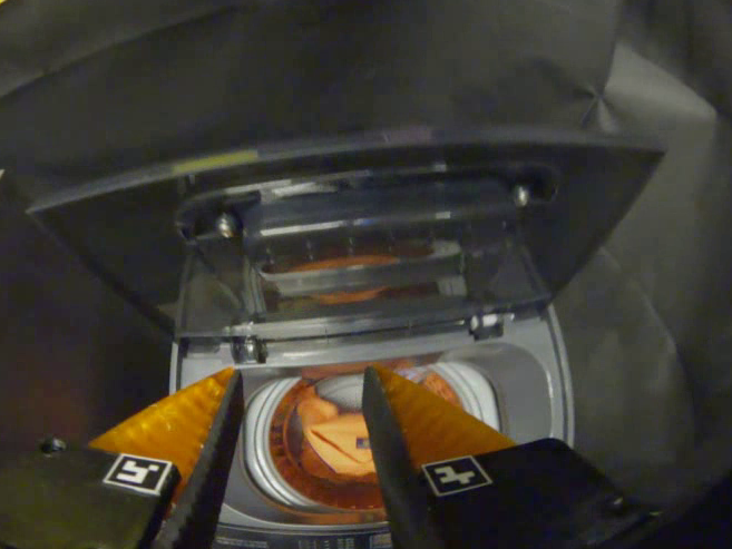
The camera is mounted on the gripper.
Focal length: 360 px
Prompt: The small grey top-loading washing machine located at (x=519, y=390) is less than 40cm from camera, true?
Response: Yes

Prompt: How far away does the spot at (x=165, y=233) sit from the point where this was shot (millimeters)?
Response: Roughly 162mm

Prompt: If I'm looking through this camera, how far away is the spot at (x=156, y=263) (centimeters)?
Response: Roughly 18.7cm

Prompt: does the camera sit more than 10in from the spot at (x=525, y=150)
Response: No

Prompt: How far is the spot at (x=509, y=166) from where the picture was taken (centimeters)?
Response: Roughly 15.0cm

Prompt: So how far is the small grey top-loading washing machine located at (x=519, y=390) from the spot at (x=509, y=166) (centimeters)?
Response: Roughly 25.7cm

